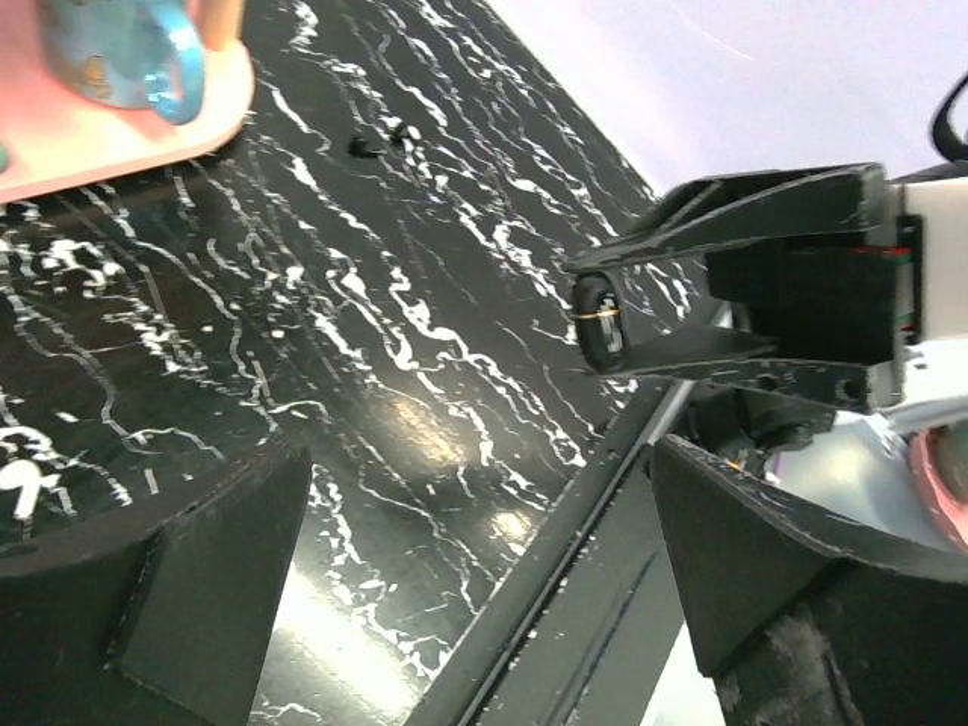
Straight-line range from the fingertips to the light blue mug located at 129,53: 38.5 cm.
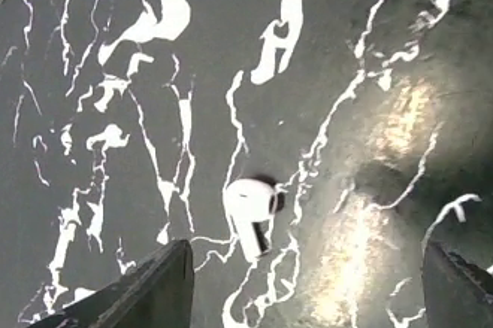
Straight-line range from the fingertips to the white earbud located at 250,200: 7.4 cm.
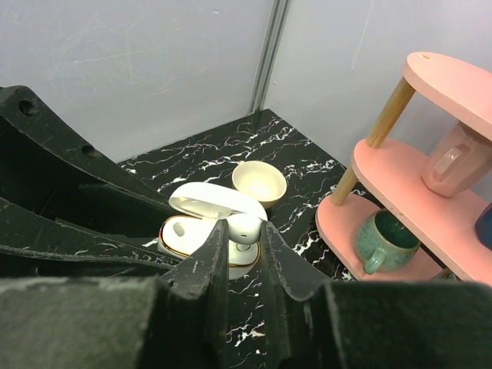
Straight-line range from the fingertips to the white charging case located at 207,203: 2.3 cm.
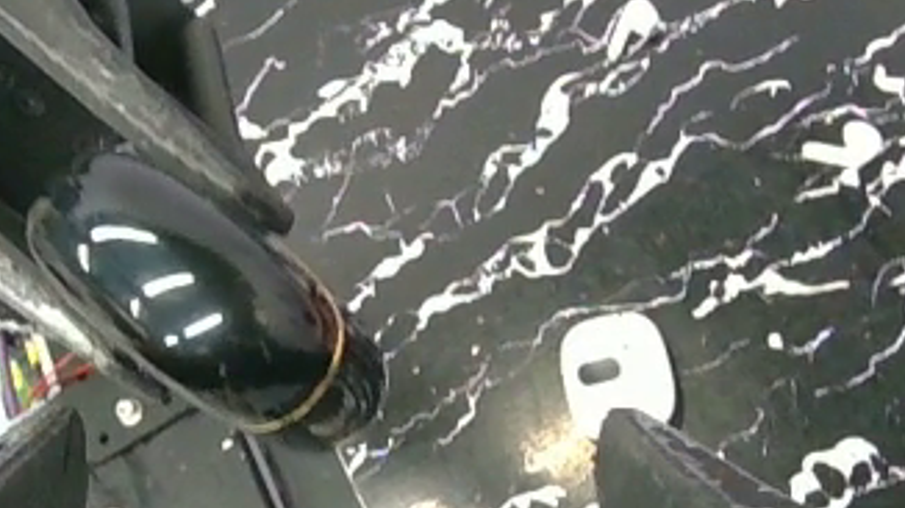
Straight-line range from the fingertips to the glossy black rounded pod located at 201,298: 3.0 cm.
